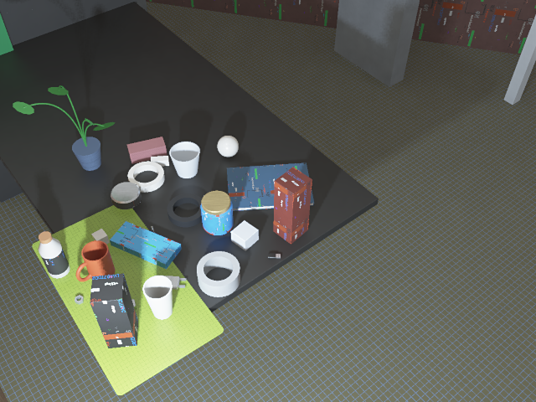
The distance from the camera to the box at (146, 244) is 1.59 m.
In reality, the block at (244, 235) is 0.06 m wide.
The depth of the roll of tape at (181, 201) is 1.72 m.
